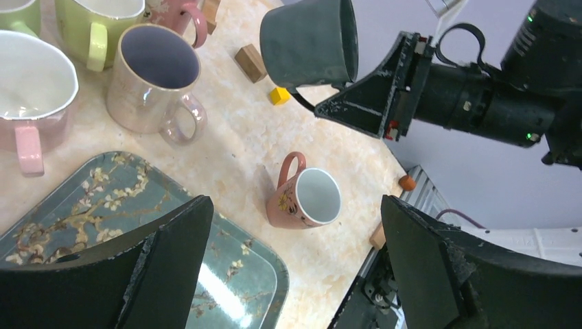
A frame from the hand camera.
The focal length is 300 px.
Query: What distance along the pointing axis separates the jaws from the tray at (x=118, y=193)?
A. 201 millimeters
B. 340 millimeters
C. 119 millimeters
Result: C
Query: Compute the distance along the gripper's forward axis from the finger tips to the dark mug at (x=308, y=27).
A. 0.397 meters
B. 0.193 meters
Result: B
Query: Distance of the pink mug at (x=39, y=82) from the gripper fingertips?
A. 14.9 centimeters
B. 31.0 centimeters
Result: B
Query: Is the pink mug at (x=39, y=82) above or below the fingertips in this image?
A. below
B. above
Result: B
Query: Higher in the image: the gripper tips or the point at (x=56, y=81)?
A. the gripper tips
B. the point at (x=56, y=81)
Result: B
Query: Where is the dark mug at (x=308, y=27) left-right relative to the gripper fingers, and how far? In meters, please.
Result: 0.011 meters right
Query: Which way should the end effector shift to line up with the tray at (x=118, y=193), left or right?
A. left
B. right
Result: A
